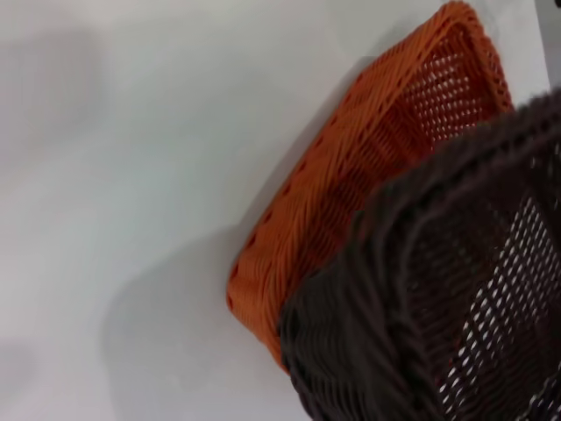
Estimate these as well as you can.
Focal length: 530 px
Of the spot at pixel (230, 230) and the spot at pixel (56, 81), the camera is farther from the spot at pixel (230, 230).
In camera coordinates, the orange basket at (326, 182) has a depth of thirty-two centimetres.
The depth of the spot at pixel (257, 30) minus the depth of the spot at pixel (102, 243) comes out to six centimetres.
From where the picture was taken, the spot at pixel (119, 277) is about thirty-two centimetres away.
The distance from the orange basket at (326, 182) to the spot at pixel (56, 81) is sixteen centimetres.
The Euclidean distance from the spot at pixel (230, 230) to the spot at pixel (102, 243) measures nine centimetres.
From the viewpoint of this photo, the spot at pixel (46, 135) is twenty-eight centimetres away.
The spot at pixel (104, 24) lies at roughly thirty centimetres from the camera.
